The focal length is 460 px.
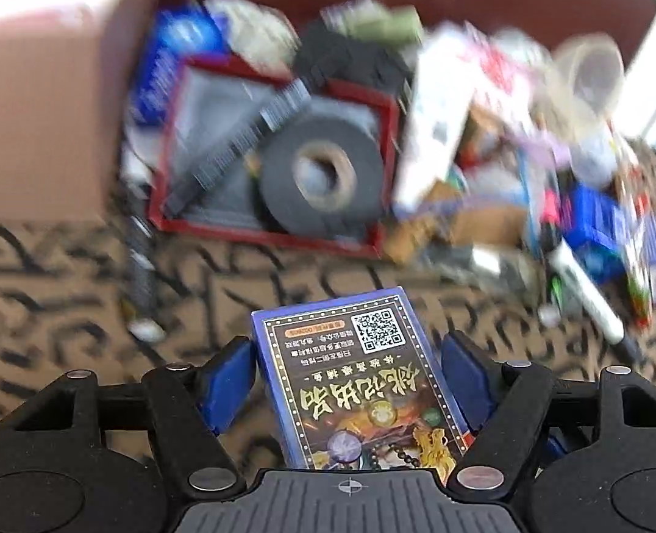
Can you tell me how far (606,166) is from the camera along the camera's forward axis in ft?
1.121

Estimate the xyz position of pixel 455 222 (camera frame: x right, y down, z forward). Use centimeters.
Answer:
(8.0, -2.7, 28.0)

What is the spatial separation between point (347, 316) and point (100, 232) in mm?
165

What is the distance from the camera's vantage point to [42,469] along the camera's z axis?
0.190 ft

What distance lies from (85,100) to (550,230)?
31.1 centimetres

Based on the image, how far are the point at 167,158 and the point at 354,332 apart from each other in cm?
16.2

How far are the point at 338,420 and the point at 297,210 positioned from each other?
0.153 metres

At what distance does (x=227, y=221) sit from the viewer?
10.31 inches

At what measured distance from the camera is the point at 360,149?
0.272m

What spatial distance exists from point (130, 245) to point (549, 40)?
0.535 meters

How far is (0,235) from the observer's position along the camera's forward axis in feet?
0.699

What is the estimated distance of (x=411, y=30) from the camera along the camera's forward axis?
1.058 feet

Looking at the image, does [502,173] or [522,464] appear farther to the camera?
[502,173]

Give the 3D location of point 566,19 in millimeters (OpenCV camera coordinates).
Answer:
(298, -307, 454)

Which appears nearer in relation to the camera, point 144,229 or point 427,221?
point 144,229

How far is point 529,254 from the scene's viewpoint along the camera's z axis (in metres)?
0.313

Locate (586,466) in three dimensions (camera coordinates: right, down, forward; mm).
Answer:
(39, 31, 57)

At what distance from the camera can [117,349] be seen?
200 mm

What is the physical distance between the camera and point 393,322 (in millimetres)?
149

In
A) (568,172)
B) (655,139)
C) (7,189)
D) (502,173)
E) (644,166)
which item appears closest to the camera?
(7,189)

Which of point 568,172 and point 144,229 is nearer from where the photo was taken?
point 144,229

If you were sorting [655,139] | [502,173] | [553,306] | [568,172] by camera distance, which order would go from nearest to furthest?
[553,306] → [502,173] → [568,172] → [655,139]

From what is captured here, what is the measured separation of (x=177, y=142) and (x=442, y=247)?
179mm
